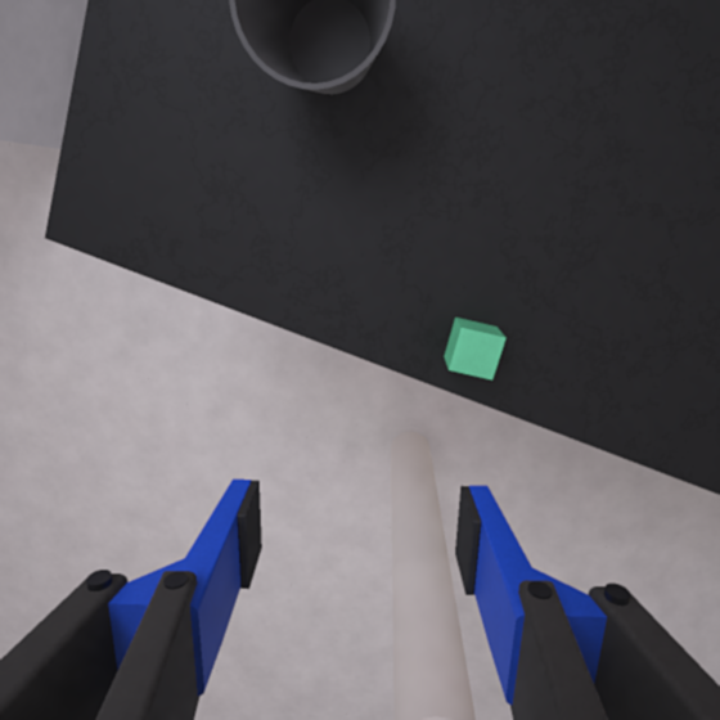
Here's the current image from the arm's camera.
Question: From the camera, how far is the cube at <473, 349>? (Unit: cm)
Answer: 39.4 centimeters.

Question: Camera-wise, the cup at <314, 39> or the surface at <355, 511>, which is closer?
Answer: The cup at <314, 39>.

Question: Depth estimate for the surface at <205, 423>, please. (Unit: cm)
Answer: 119.5 centimeters.

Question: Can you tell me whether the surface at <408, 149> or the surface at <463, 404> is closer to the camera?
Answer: The surface at <408, 149>.

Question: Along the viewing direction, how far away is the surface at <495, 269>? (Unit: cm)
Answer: 40.9 centimeters.

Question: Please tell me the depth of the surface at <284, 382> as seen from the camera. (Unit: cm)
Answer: 115.5 centimeters.

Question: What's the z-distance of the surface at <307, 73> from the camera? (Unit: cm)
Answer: 37.0 centimeters.

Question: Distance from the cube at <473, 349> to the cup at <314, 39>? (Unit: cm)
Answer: 24.9 centimeters.

